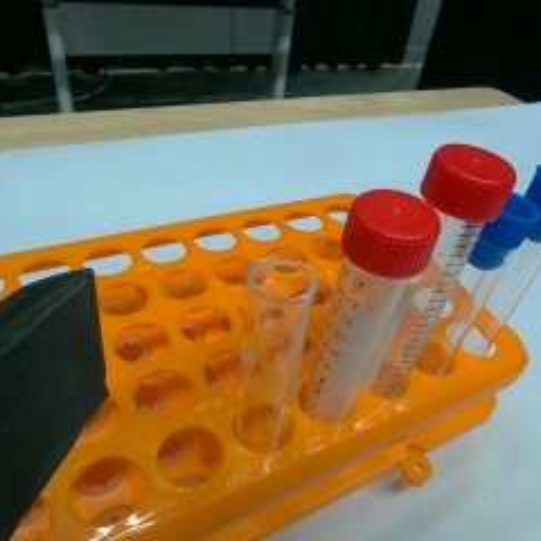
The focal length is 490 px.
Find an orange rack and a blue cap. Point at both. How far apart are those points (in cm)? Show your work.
Orange rack: at (158, 479), depth ≈ 12.9 cm
Blue cap: at (503, 233), depth ≈ 13.2 cm
Offset across the image ≈ 11.3 cm
Depth offset = 13.2 - 12.9 = 0.3 cm
Straight-line distance = √(offset across the image² + depth offset²) = √(11.3² + 0.3²) = 11.3 cm
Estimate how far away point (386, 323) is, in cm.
12.4
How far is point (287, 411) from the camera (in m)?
0.133
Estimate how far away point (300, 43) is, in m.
2.244
